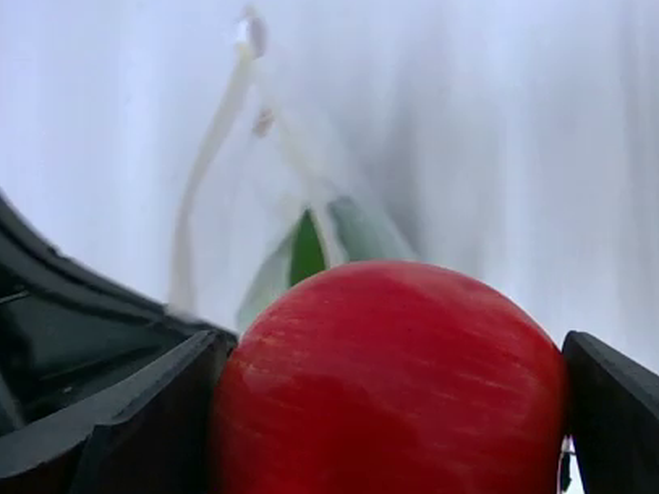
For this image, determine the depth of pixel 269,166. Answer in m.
around 0.544 metres
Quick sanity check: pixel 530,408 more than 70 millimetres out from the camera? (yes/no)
yes
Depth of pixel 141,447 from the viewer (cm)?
around 10.1 centimetres
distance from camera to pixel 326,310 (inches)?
around 4.7 inches
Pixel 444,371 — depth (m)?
around 0.107 metres
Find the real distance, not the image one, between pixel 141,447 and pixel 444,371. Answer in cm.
around 5.0 centimetres
